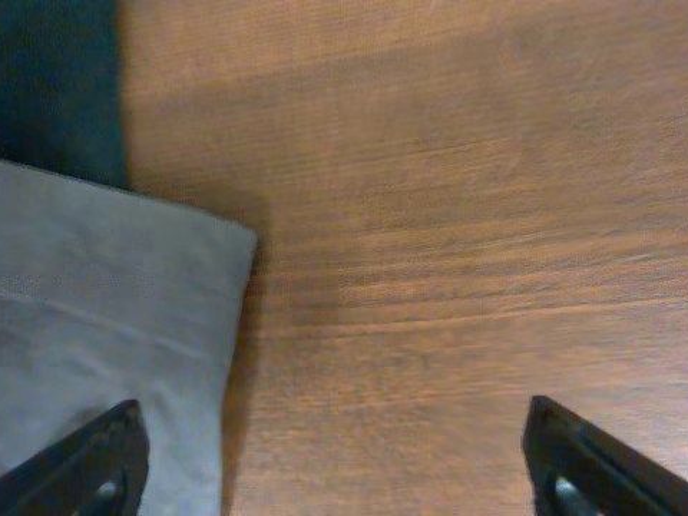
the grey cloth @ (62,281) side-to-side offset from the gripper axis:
left by 10 centimeters
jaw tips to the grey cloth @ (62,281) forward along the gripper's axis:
8 centimeters
